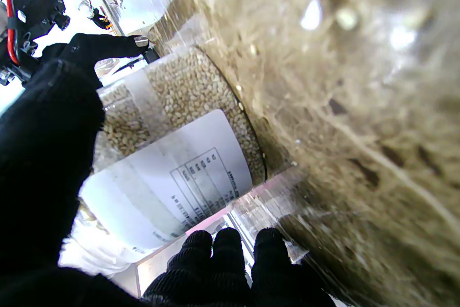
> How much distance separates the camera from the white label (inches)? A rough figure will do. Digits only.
4
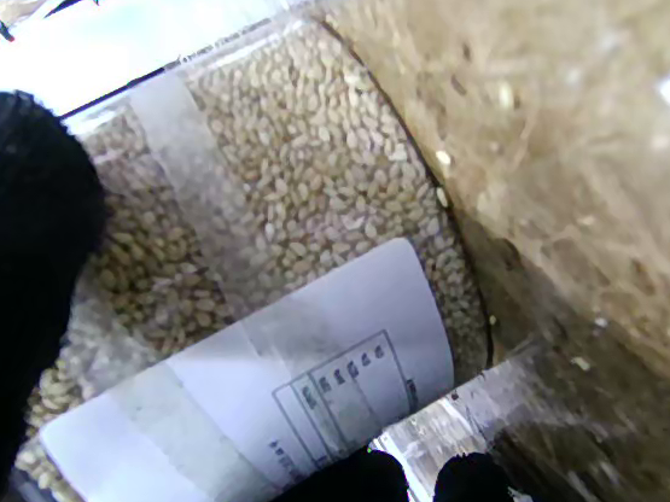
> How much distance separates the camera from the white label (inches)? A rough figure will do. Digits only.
4
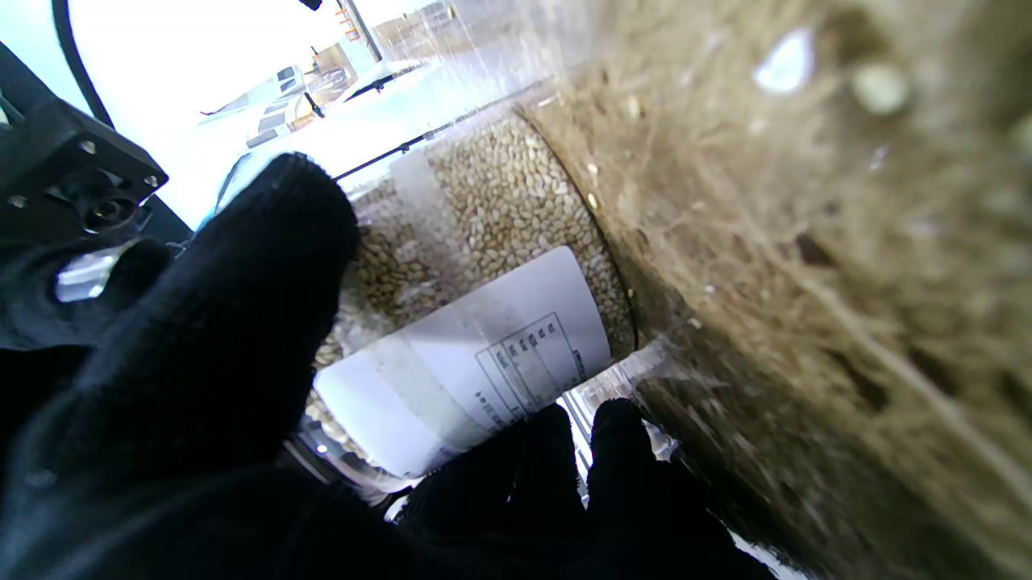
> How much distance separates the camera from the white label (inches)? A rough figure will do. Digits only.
4
